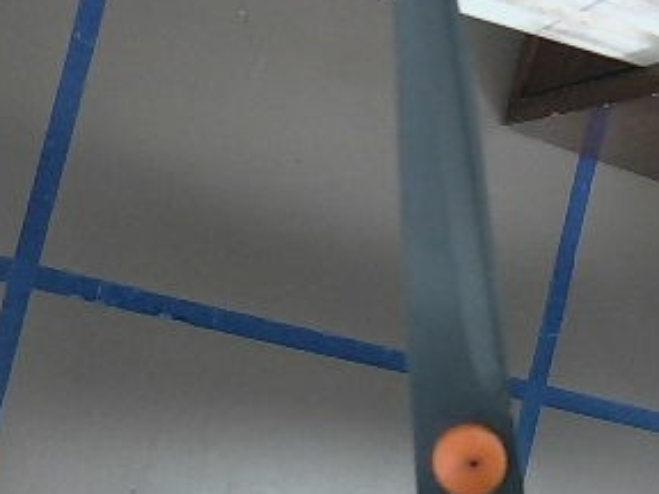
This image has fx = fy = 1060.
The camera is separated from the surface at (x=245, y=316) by 46 centimeters.
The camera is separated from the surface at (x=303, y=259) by 47 centimeters.
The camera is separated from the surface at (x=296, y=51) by 47 centimeters.
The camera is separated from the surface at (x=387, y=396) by 48 centimeters.
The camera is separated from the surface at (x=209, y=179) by 46 centimeters.
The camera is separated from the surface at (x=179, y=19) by 45 centimeters.
